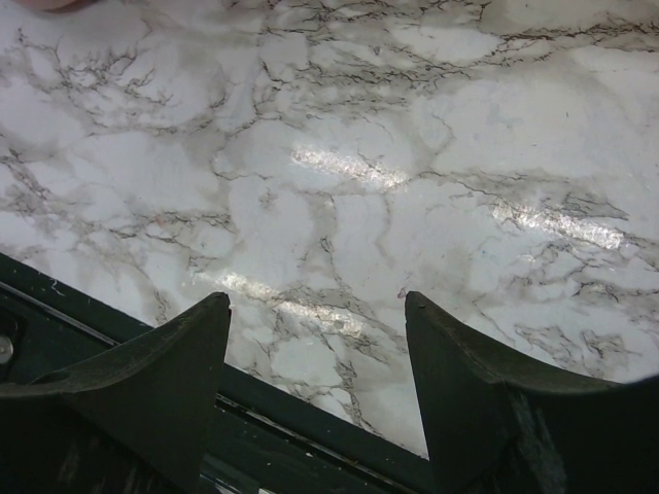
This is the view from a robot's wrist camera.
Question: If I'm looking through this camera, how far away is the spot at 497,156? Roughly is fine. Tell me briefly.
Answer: The camera is 281 mm from the spot at 497,156.

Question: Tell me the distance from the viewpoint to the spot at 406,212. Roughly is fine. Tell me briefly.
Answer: It's about 298 mm away.

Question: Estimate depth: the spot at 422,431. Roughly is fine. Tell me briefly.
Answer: The spot at 422,431 sits about 296 mm away.

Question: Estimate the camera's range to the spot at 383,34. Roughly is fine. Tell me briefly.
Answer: Estimated at 302 mm.

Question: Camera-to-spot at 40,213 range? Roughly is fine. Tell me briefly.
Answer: 395 mm or so.

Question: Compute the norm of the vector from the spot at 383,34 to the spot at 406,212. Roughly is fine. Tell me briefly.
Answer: Somewhere around 136 mm.

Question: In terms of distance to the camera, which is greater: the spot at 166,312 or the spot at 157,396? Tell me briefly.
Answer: Probably the spot at 166,312.

